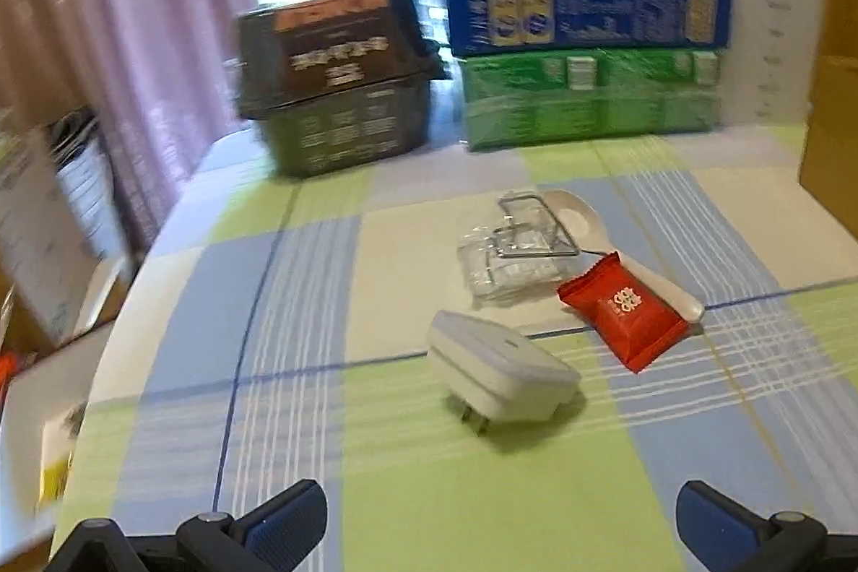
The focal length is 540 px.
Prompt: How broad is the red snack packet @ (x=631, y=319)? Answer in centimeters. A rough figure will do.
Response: About 4cm across.

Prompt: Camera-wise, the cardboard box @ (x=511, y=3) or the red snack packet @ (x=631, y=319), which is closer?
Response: The red snack packet.

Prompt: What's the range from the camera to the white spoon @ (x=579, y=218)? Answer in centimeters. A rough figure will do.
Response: 37cm.

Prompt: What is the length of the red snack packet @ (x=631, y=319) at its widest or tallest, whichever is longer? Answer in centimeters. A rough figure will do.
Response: Somewhere around 7cm.

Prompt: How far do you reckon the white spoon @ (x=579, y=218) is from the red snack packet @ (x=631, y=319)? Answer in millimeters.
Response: Straight line: 108mm.

